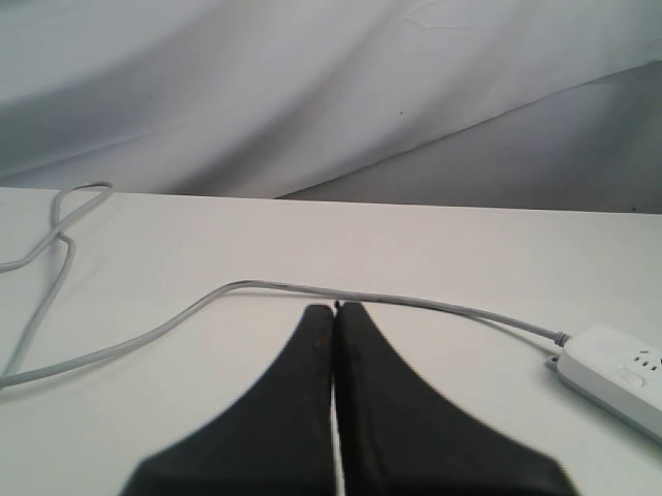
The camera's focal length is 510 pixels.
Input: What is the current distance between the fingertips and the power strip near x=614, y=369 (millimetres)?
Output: 344 millimeters
